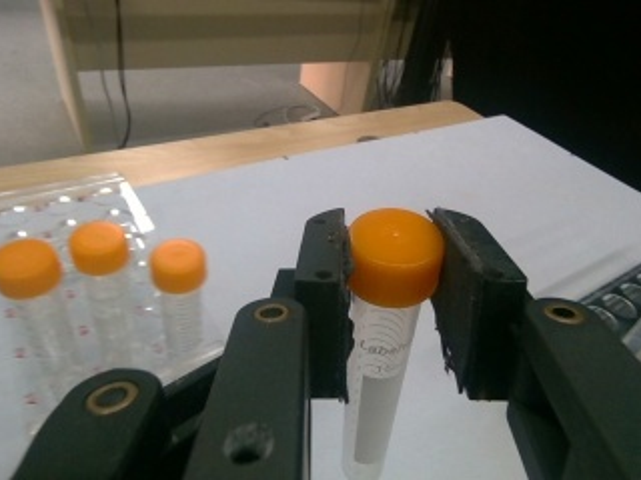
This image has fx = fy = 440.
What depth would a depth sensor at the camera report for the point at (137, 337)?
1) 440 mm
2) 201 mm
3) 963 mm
2
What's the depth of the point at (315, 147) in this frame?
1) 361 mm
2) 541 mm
2
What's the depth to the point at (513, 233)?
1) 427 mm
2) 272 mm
1
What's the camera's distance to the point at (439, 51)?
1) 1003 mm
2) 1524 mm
2
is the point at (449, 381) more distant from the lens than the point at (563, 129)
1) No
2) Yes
1
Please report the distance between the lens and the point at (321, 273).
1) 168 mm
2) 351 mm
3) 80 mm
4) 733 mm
3
